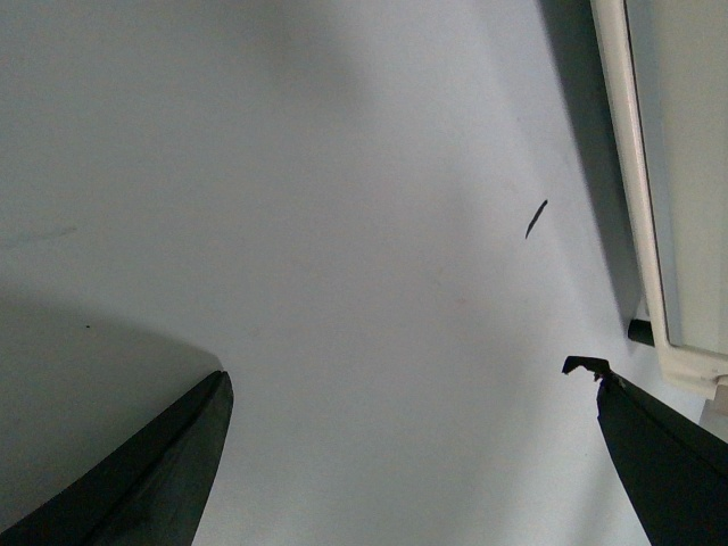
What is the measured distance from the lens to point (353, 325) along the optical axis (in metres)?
0.126

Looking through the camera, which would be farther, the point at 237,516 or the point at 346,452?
the point at 346,452

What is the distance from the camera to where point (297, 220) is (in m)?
0.107

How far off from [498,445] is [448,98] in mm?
152

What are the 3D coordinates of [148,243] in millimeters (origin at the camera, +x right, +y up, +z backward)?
(-41, 7, -85)

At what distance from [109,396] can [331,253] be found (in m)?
0.058

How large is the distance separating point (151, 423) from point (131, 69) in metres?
0.061

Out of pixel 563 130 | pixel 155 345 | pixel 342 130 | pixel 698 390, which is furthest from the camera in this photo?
pixel 698 390

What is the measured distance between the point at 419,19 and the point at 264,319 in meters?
0.091

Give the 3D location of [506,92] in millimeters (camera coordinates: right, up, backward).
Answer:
(51, 67, -161)

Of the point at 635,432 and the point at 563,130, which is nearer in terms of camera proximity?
the point at 635,432

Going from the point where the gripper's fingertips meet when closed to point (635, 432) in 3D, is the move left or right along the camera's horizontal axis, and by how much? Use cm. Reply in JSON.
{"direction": "right", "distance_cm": 4.3}

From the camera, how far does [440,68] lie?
0.439ft

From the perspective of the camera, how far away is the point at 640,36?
140 millimetres

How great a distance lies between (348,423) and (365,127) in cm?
8.2

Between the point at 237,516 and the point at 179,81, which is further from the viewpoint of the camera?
the point at 237,516

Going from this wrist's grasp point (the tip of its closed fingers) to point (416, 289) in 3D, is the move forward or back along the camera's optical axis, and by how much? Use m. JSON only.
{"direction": "forward", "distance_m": 0.041}

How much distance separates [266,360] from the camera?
4.22 inches

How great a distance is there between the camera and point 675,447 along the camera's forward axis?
0.076 meters

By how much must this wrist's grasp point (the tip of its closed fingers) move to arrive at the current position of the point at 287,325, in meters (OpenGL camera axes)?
(-0.027, 0.010, -0.008)

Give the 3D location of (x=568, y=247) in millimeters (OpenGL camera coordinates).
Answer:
(102, 16, -225)

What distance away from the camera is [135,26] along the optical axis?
77 mm

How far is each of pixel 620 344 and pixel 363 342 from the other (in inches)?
10.69

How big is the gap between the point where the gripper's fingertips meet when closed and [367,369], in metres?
0.032

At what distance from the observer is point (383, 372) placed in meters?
0.138

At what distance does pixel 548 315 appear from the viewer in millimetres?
223

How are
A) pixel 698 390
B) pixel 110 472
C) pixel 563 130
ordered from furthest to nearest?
pixel 698 390 > pixel 563 130 > pixel 110 472
